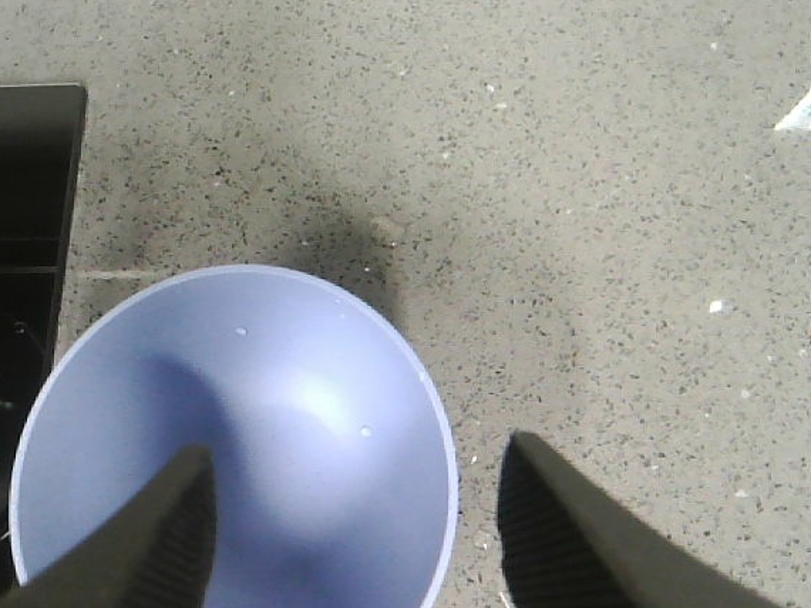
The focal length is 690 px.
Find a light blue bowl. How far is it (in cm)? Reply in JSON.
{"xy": [234, 460], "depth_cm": 29.3}
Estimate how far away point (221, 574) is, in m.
0.26
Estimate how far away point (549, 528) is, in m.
0.09
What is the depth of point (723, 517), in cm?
27.9
